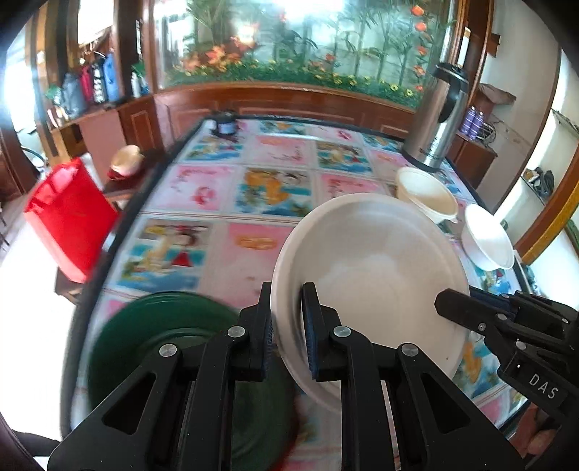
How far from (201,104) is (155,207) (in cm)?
106.4

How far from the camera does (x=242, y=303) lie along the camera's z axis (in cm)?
24.4

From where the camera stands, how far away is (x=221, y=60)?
0.904m

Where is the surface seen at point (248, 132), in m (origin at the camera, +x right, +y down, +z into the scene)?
(-0.098, -0.269, 0.523)

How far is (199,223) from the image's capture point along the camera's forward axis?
31.5 cm

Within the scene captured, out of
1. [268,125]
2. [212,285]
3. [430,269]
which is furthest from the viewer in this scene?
[268,125]

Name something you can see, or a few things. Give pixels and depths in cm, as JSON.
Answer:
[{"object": "table", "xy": [232, 254], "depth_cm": 28.6}, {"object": "green plate", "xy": [139, 329], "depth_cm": 16.5}, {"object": "white plate", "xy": [376, 275], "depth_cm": 14.7}]

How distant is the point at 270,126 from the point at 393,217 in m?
0.515

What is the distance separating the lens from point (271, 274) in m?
0.273

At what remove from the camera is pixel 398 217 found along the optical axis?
0.138m

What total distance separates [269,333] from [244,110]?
1.308 m

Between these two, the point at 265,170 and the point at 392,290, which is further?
the point at 265,170

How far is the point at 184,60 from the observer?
2.878ft

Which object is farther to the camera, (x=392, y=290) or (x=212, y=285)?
(x=212, y=285)

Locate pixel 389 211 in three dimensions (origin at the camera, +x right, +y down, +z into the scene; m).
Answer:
(0.068, -0.017, 0.137)

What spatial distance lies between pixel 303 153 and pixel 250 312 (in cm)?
43.6

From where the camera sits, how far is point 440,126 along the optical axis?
40.5 centimetres

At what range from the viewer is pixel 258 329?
3.20 inches
